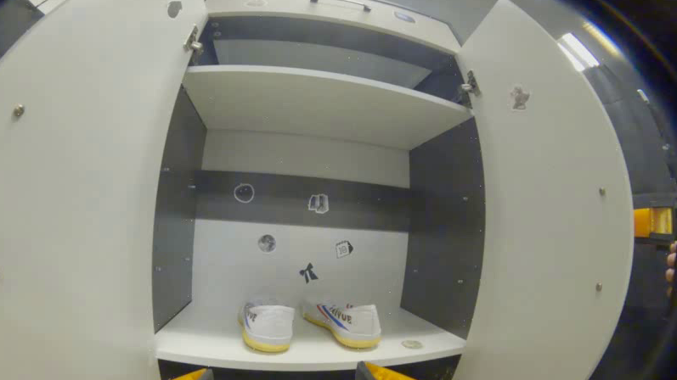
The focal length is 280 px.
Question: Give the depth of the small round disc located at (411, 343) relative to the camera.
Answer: 39.2 centimetres

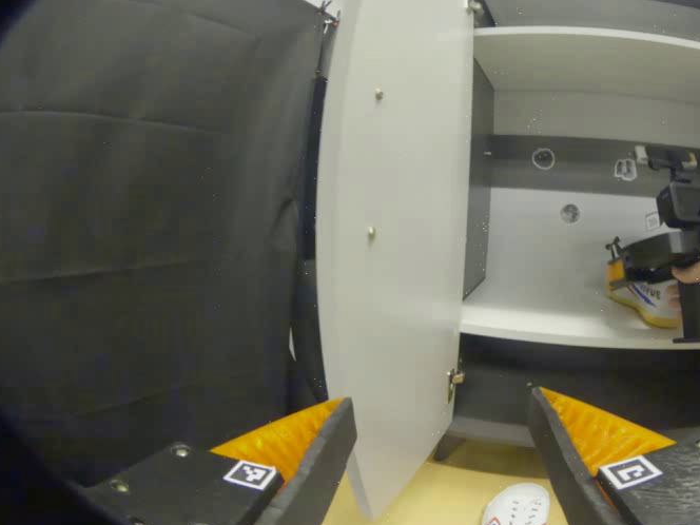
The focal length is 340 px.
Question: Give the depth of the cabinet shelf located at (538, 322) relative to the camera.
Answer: 36.9 centimetres

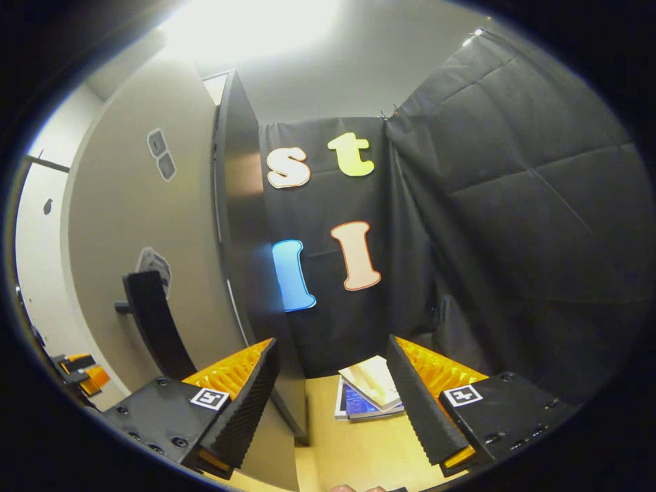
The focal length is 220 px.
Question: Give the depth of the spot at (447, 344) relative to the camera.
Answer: 73.6 centimetres

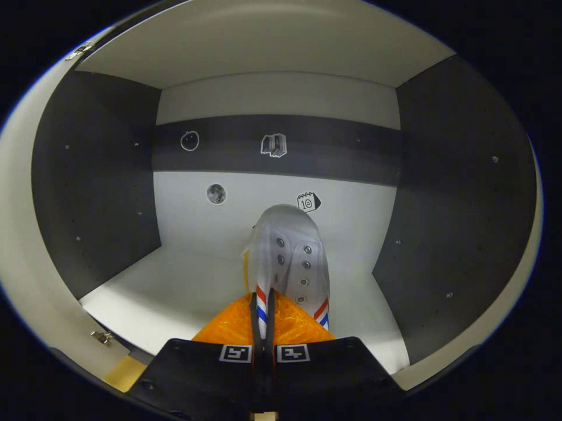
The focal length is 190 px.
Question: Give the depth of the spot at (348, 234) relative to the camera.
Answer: 33.2 centimetres

